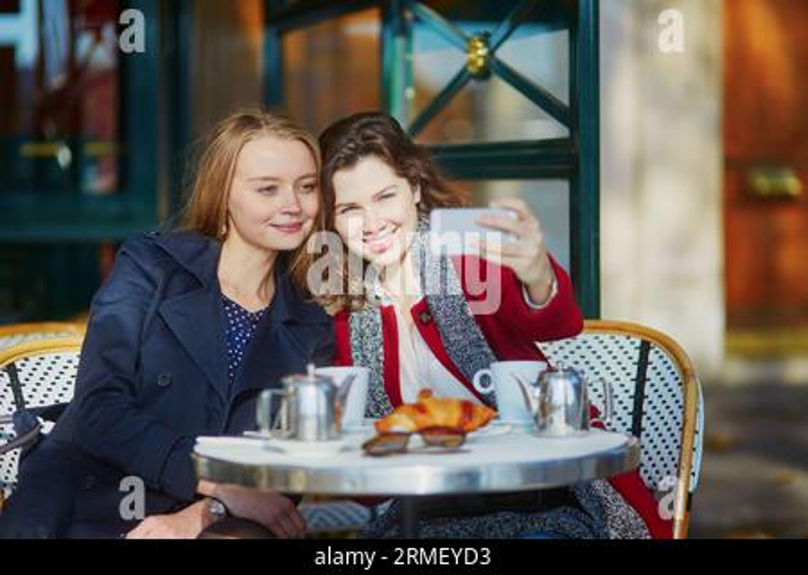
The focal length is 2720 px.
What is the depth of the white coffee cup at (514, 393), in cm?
499.1
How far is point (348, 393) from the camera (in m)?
4.910
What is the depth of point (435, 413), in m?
4.664
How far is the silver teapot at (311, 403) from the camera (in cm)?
454.7
